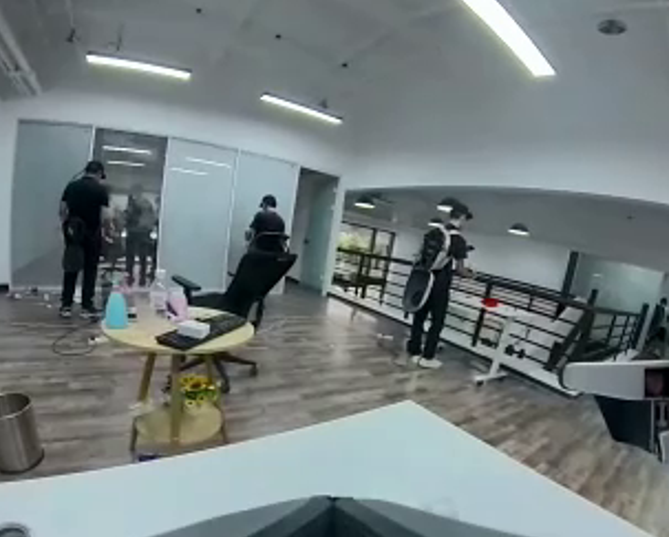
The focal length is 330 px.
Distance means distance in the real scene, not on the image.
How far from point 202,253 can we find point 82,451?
4.282 meters

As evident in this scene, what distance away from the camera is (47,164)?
3790 millimetres

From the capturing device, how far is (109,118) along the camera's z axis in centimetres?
416.9

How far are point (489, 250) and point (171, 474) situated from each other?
6.713 meters

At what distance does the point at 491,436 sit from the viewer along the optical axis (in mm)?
2052

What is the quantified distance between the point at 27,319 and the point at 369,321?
4.317 metres

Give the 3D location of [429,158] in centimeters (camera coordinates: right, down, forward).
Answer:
(134.9, -161.3, 474.8)

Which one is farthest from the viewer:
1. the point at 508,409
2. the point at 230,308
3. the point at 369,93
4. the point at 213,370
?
the point at 369,93

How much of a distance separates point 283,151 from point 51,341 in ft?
14.593

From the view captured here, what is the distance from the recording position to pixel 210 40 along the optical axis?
4.158 metres

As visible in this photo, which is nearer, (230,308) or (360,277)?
(230,308)

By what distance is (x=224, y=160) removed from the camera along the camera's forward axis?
521.5 centimetres

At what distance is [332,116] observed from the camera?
4744mm

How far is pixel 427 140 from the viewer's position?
475.8 cm

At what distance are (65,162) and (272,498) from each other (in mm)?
5390

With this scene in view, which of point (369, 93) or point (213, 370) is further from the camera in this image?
point (369, 93)

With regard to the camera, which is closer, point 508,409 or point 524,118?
point 508,409

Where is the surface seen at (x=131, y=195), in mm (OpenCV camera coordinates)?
(-2959, -1159, 4549)

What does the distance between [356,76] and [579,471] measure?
5.636m

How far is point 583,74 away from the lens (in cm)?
293.8

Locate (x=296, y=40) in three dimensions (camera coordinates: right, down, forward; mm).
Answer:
(-495, -3128, 4278)

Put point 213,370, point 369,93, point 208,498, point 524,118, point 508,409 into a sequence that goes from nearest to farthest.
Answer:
point 208,498 → point 213,370 → point 508,409 → point 524,118 → point 369,93

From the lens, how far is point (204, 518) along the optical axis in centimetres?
32.8
